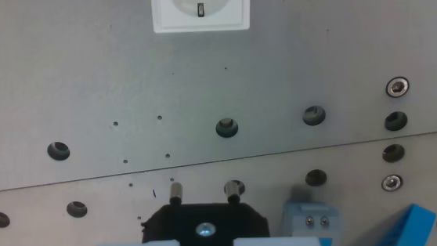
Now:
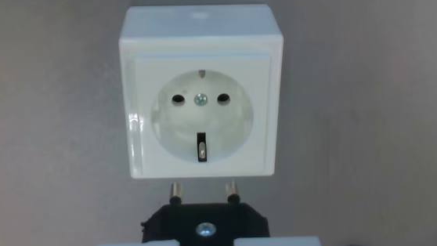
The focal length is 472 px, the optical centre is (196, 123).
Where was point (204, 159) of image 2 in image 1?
[202, 15]
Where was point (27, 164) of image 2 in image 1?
[79, 44]
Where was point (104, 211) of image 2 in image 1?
[133, 82]
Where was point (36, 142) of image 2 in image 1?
[85, 26]
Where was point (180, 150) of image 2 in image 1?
[186, 11]
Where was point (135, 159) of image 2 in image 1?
[156, 16]
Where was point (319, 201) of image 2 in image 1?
[288, 71]
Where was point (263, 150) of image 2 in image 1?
[241, 8]
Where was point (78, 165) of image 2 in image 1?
[115, 45]
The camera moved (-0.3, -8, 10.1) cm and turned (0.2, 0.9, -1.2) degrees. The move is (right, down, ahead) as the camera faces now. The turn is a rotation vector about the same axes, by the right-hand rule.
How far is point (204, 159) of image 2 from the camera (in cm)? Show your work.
Match in image 1: (202, 15)
Lens distortion: small
Without the rotation = (202, 15) rotated by (-0.2, -0.9, 1.2) degrees = (197, 17)
Parallax in y = 17 - 159 = -142 px
Pixels from centre = 17 - 123 = -106 px
Depth = (focal length × move down - pixels from centre × move ahead) / parallax = (472 × (-8) - (-106) × 10.1) / (-142) = (-3776 - (-1070.6)) / (-142) = -2705.4 / (-142) = 19.1 cm
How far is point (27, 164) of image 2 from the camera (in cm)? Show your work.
Match in image 1: (79, 44)
Lens distortion: small
Without the rotation = (79, 44) rotated by (-0.2, -0.9, 1.2) degrees = (73, 43)
Parallax in y = 43 - 164 = -121 px
Pixels from centre = 43 - 123 = -80 px
Depth = (focal length × move down - pixels from centre × move ahead) / parallax = (472 × (-8) - (-80) × 10.1) / (-121) = (-3776 - (-808)) / (-121) = -2968 / (-121) = 24.5 cm
